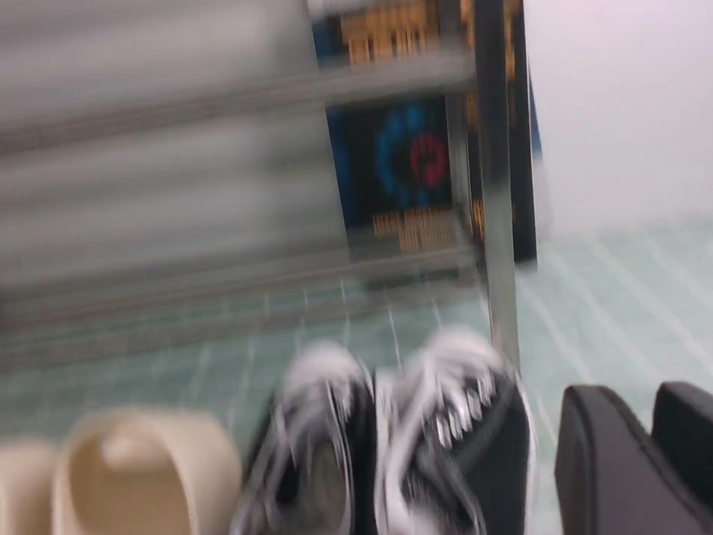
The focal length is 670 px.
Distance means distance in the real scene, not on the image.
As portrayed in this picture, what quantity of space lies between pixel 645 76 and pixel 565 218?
0.610 feet

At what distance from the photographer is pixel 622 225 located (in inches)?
33.47

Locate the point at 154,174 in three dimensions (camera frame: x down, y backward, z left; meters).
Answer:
(-0.109, -0.797, 0.237)

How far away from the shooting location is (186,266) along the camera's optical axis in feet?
2.705

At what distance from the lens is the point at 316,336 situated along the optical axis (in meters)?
0.705

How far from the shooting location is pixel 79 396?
2.235ft

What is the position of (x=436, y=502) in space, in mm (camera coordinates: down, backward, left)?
(127, -361, -43)

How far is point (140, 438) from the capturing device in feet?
1.376

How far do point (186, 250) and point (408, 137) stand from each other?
1.027 ft

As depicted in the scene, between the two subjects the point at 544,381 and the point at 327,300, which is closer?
the point at 544,381

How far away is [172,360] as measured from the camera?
723 millimetres

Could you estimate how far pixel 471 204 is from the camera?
711mm

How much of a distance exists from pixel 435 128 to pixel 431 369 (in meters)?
0.335

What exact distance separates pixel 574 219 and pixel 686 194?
138 mm

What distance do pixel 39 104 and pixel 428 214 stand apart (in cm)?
45.7

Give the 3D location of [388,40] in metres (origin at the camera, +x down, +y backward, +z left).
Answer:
(-0.227, -0.679, -0.032)

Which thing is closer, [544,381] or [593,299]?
[544,381]

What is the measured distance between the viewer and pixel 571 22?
773 millimetres

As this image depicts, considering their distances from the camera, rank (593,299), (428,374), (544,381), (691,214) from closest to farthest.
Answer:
(428,374)
(544,381)
(593,299)
(691,214)

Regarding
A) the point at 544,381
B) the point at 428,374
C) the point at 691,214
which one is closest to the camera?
the point at 428,374

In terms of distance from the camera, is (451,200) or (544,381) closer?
(544,381)

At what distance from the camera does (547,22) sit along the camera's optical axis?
0.774m

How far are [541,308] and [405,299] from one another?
150mm
